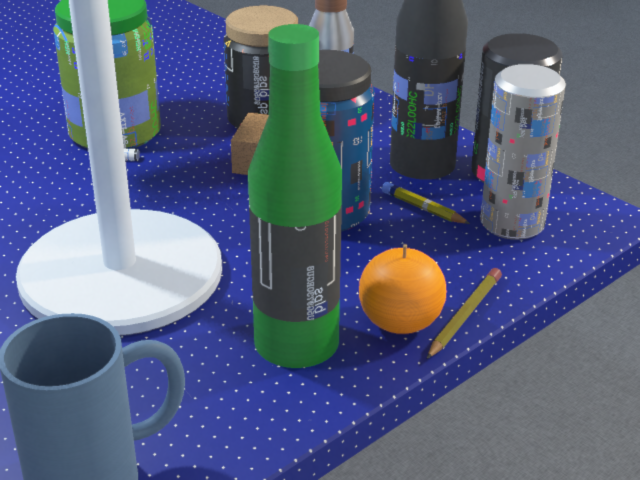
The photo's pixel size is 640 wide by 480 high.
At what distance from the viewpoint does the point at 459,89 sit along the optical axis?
2.970 ft

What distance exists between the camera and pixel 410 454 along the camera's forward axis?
1606mm

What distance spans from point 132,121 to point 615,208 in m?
0.435

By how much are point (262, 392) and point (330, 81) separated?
243 mm

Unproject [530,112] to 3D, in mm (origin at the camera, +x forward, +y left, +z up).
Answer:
(790, -158, 95)

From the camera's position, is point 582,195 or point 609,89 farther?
point 609,89

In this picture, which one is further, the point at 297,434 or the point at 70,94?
the point at 70,94

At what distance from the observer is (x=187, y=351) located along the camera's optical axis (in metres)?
0.738

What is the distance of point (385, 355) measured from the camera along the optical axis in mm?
735

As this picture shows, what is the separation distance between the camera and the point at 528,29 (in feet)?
9.877

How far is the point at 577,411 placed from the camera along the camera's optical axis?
1.687 metres

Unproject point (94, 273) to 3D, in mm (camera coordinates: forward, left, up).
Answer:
(791, 169, -25)

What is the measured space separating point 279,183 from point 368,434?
179mm

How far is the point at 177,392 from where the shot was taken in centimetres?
63.0

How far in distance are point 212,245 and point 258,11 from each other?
0.274m

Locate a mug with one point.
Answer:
(86, 409)

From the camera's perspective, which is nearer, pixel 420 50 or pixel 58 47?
pixel 420 50

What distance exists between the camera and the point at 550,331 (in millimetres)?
1858
